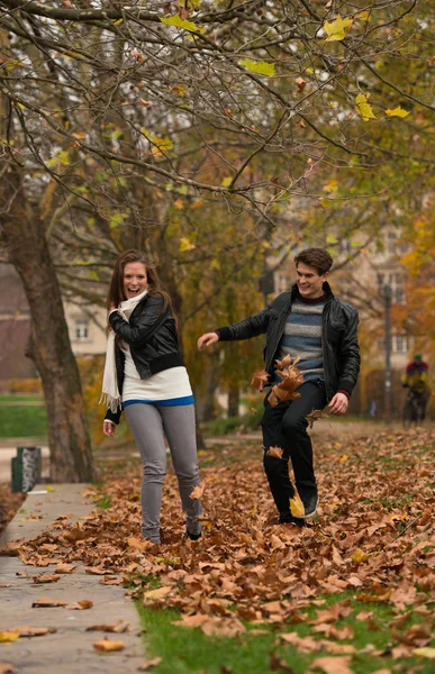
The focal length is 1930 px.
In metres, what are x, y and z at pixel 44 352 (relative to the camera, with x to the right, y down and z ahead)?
(-2.64, 0.23, 29.52)

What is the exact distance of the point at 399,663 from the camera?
7.15 m

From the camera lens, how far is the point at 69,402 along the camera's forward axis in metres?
29.9

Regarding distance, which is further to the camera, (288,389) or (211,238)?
(211,238)

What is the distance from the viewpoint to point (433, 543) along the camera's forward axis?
11.2 metres

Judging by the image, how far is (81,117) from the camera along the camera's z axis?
2781 cm

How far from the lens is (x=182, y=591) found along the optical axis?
9948 mm

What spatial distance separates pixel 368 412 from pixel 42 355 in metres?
45.7

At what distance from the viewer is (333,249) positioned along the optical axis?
1050 inches

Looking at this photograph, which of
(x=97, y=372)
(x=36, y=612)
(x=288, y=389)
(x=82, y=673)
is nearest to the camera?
(x=82, y=673)

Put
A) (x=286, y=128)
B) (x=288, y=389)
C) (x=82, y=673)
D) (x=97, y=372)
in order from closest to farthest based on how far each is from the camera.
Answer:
(x=82, y=673)
(x=288, y=389)
(x=286, y=128)
(x=97, y=372)

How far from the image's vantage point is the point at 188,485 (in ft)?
43.5

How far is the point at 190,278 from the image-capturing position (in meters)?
41.7

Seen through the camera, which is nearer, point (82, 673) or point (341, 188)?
point (82, 673)

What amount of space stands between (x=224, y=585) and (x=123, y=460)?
3762 cm

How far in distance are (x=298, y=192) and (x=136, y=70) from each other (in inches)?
74.6

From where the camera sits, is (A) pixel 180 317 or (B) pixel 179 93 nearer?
(B) pixel 179 93

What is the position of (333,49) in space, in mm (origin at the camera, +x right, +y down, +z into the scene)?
(1565, -3881, 26116)

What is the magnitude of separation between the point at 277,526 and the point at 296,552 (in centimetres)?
181

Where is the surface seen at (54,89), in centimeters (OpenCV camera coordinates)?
(-219, -332, 2591)

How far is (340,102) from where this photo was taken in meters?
26.3

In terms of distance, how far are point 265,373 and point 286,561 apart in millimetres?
2472

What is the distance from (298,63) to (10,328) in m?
37.9
